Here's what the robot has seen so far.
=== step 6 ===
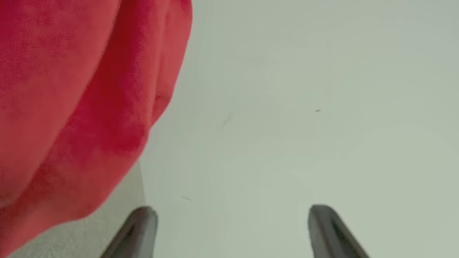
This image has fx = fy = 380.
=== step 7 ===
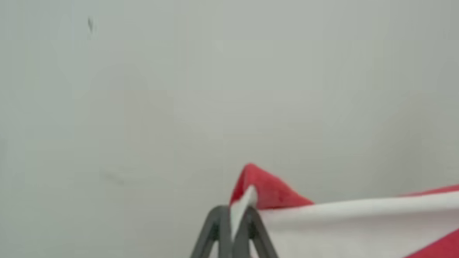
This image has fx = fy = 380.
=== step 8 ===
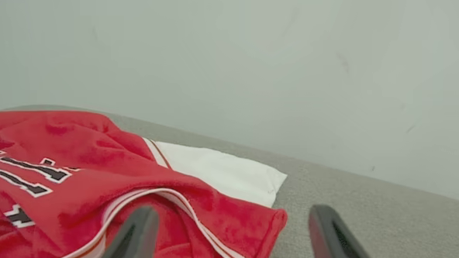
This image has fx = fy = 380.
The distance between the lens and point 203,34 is 630 mm.
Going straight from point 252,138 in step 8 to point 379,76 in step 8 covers 235 mm.
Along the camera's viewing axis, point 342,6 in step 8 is 606 mm out.
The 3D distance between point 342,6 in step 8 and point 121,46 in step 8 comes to 358 mm.
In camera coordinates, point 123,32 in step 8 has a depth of 637 mm.
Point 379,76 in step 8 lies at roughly 644 mm from the camera.
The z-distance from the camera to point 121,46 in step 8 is 645 mm.
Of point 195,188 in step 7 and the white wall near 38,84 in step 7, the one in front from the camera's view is the white wall near 38,84 in step 7.
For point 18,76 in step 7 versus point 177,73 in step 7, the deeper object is point 177,73 in step 7.
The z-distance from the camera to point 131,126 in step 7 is 351 mm.
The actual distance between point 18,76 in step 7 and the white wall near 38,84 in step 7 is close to 15 mm.
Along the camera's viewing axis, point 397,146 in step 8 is 692 mm out.
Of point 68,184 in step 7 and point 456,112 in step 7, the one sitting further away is point 456,112 in step 7.
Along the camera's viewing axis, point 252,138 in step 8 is 695 mm out.
